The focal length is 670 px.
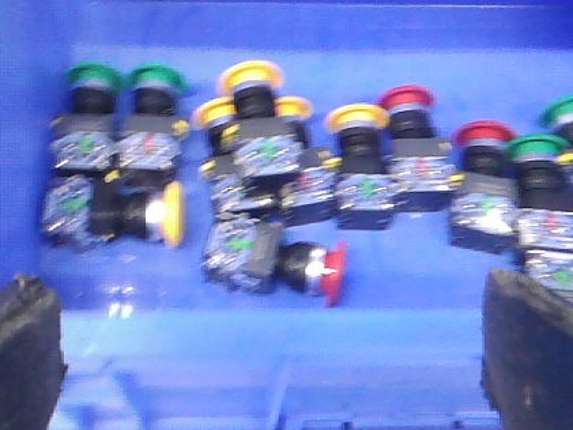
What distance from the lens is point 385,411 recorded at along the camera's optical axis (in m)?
0.325

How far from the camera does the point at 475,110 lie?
0.463m

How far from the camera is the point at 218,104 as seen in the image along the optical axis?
410 mm

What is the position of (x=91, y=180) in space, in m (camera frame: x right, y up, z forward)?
(-0.113, 0.020, 0.386)

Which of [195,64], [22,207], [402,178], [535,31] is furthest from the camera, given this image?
[535,31]

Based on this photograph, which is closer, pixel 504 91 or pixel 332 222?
pixel 332 222

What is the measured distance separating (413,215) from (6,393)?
0.355 metres

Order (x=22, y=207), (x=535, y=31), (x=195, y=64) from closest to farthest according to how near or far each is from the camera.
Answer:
1. (x=22, y=207)
2. (x=195, y=64)
3. (x=535, y=31)

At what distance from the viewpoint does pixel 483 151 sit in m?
0.412

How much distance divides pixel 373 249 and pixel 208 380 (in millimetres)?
167

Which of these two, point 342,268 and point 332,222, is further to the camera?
point 332,222

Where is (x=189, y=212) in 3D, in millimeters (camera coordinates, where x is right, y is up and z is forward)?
(-60, 1, 410)

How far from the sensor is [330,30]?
1.604 feet

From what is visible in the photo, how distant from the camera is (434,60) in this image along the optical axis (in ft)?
1.584

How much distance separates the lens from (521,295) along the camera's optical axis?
9.6 cm

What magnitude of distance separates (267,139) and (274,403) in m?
0.145

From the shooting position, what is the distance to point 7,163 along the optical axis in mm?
327

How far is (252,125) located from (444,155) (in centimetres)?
12.2

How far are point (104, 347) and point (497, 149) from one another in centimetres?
28.6

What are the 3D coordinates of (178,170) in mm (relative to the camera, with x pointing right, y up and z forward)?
(-68, 28, 421)

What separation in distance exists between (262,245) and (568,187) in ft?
0.610

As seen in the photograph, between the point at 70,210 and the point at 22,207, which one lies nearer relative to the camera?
the point at 22,207

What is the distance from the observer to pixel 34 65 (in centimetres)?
37.2
